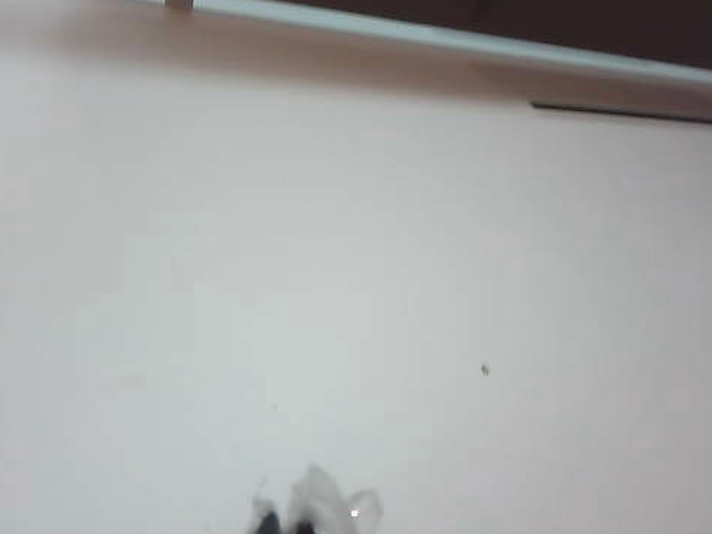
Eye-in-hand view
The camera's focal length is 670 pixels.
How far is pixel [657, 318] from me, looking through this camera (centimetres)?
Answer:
Roughly 41.1 centimetres from the viewpoint.
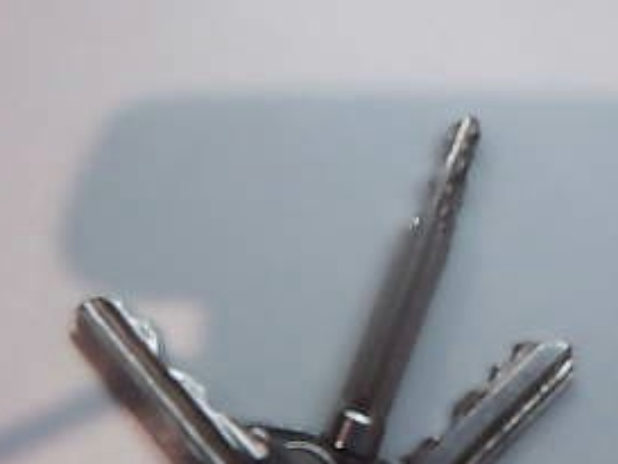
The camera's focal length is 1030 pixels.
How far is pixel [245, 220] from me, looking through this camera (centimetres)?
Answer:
Roughly 13.3 centimetres from the viewpoint.
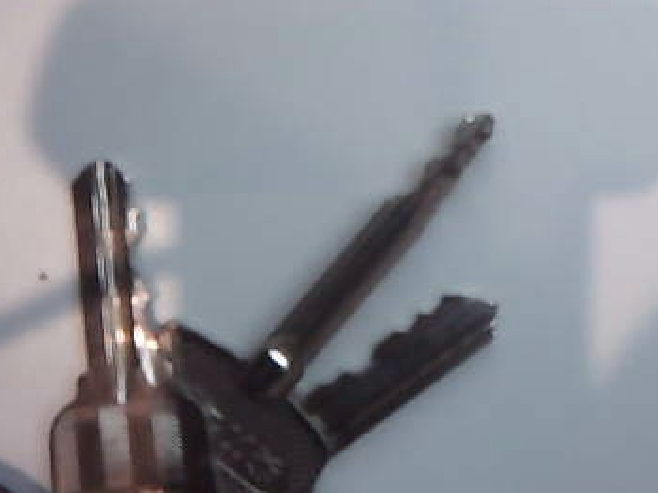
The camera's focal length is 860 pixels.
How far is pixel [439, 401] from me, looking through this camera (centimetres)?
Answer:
Roughly 11.6 centimetres from the viewpoint.
